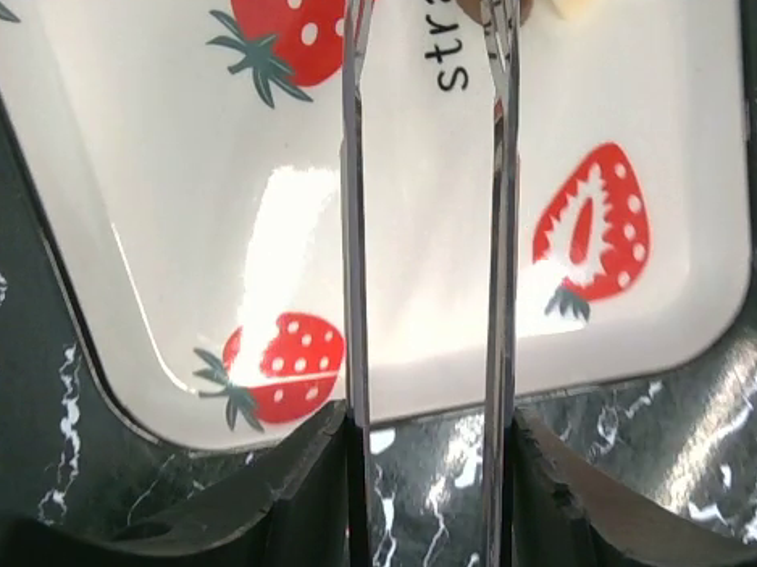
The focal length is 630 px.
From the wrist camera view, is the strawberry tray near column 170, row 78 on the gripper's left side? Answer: yes
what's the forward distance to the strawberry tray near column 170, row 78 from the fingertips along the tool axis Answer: 138 millimetres
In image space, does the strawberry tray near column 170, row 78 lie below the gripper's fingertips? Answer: no
